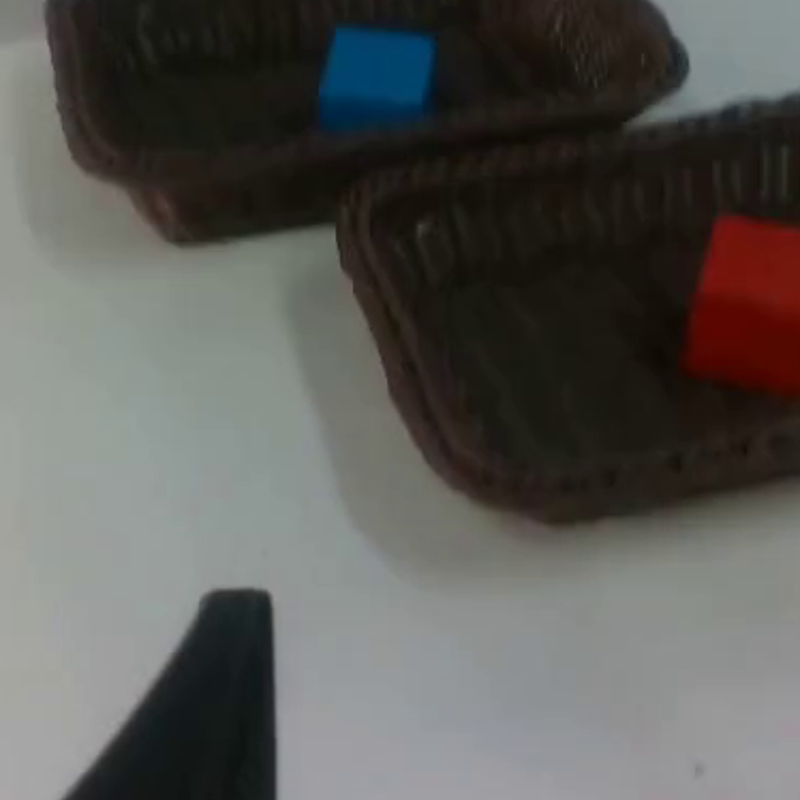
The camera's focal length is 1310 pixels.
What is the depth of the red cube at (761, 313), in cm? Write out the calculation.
Physical size ≈ 6.6 cm
Opposite edges: (747, 386), (779, 225)
Size in the image = √((779 - 747)² + (386 - 225)²) = 164 px
Distance = focal length · physical size / size in the image = 1310 · 6.6 / 164 = 52.7 cm
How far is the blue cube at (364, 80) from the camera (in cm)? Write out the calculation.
Physical size ≈ 5.0 cm
Opposite edges: (323, 77), (430, 87)
Size in the image = √((430 - 323)² + (87 - 77)²) = 107 px
Distance = focal length · physical size / size in the image = 1310 · 5.0 / 107 = 61.2 cm
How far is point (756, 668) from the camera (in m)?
0.46
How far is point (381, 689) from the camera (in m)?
0.46
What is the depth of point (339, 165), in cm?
58.8
